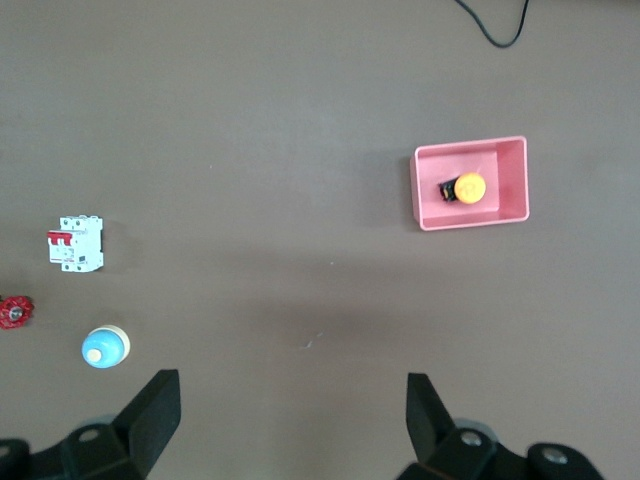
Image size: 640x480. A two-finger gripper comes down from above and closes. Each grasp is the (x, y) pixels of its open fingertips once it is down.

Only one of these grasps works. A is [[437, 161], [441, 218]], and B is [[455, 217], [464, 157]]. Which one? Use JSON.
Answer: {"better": "B", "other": "slips"}

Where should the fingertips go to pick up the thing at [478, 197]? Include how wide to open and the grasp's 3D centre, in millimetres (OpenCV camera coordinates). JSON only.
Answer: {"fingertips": [[462, 210], [463, 165]], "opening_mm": 59, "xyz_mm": [189, -72, 520]}

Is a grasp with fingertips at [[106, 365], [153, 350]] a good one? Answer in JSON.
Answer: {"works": false, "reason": "slips"}

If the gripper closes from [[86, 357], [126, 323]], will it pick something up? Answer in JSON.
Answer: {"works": true}

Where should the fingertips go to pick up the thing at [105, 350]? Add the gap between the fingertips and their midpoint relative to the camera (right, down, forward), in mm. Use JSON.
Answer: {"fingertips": [[93, 323], [126, 364]], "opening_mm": 81, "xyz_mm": [-329, 159, 595]}

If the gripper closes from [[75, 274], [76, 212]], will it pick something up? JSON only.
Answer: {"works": true}

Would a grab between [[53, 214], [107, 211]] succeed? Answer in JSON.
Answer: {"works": false, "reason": "slips"}

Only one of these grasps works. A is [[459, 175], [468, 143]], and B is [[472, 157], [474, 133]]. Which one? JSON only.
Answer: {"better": "B", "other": "off_balance"}

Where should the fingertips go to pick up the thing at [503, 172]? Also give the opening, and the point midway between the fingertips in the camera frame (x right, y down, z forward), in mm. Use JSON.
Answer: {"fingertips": [[473, 133], [476, 157]], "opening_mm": 32, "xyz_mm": [211, -133, 533]}

